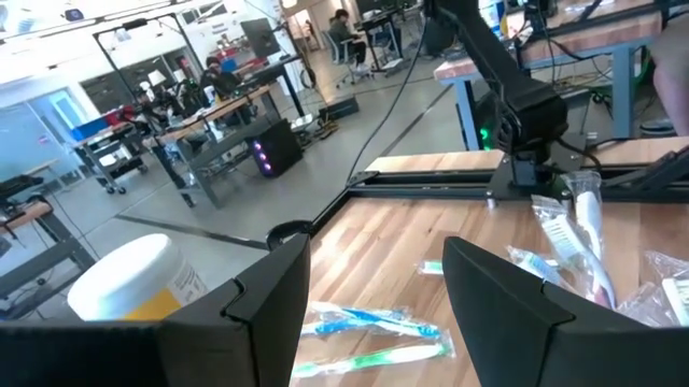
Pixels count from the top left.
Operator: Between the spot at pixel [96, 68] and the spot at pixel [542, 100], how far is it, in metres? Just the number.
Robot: 5.25
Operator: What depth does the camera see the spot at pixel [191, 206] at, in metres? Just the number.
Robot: 3.78
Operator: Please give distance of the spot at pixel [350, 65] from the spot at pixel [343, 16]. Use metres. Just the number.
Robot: 0.68
